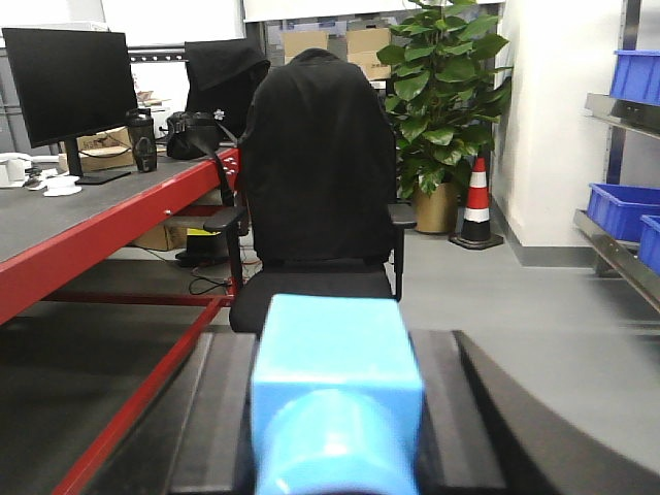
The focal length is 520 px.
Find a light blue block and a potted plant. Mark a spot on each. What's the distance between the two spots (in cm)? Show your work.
Light blue block: at (337, 356), depth ≈ 8.9 cm
Potted plant: at (443, 93), depth ≈ 270.7 cm
Gap in the image plane ≈ 94.9 cm
Depth gap = 270.7 − 8.9 = 261.8 cm
Distance = √(gap in the image plane² + depth gap²) = √(94.9² + 261.8²) = 278.5 cm
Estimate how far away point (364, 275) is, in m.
1.673
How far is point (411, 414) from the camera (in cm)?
8.5
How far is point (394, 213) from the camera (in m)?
1.510
